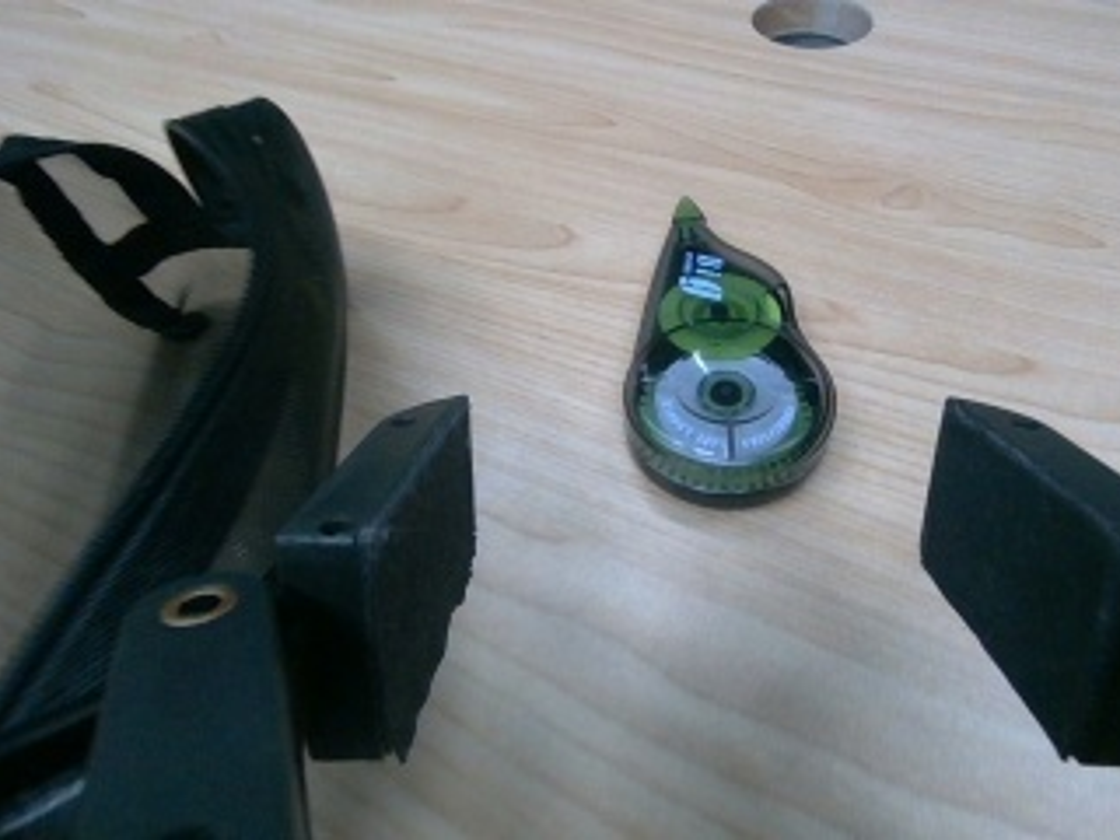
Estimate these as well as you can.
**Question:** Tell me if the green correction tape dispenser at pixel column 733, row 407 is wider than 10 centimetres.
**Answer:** No.

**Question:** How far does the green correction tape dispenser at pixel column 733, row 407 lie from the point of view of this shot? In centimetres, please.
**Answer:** 17.3 centimetres.

